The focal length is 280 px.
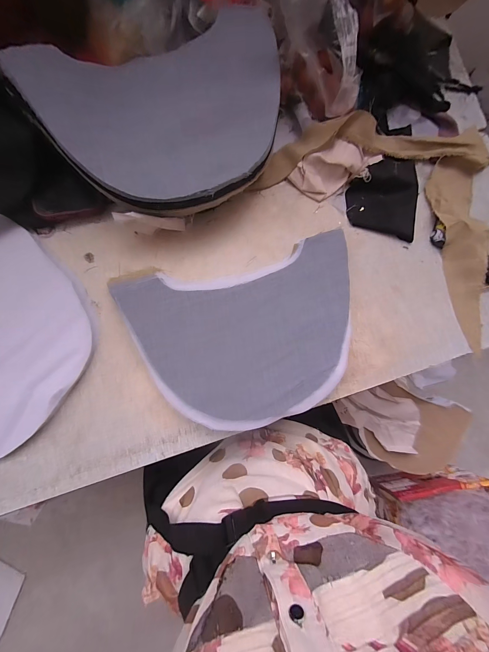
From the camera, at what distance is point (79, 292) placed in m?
0.344

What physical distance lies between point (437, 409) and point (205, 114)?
2.492 ft

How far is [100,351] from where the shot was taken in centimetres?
34.7

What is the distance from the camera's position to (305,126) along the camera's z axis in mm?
390

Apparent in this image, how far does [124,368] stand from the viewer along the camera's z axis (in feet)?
1.143

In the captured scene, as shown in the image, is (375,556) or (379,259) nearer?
(375,556)

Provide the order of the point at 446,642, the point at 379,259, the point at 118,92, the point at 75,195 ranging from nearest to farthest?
the point at 446,642 < the point at 118,92 < the point at 75,195 < the point at 379,259

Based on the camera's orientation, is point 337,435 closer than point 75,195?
No

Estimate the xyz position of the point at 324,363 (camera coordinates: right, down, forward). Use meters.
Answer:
(0.100, 0.047, 0.347)

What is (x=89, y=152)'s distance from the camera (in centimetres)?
29.0

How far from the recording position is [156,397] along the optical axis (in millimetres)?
351

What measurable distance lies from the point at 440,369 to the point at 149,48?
1.001 m

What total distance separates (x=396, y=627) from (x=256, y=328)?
0.263 metres

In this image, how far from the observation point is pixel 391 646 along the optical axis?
0.535 ft

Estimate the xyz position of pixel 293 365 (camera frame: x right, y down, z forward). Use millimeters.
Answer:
(61, 49, 342)

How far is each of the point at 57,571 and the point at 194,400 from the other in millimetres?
740

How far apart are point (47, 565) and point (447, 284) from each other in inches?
41.33

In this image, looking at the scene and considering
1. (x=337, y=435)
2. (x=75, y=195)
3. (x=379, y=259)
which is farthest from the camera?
(x=337, y=435)

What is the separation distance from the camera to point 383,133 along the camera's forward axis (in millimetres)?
420

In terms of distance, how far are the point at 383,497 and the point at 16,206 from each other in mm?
923

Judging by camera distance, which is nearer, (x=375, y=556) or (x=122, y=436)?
(x=375, y=556)

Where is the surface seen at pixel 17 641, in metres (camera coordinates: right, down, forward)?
(-0.532, 0.740, 0.649)

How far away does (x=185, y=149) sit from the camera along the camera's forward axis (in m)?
0.314
